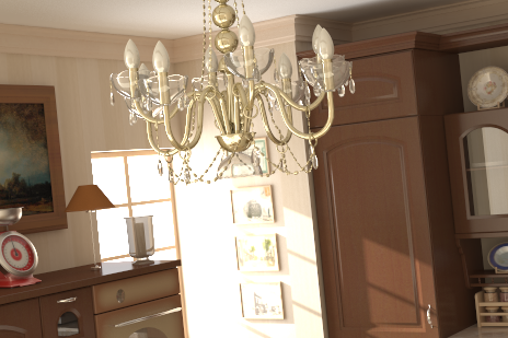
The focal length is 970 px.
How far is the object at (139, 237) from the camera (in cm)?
451.1
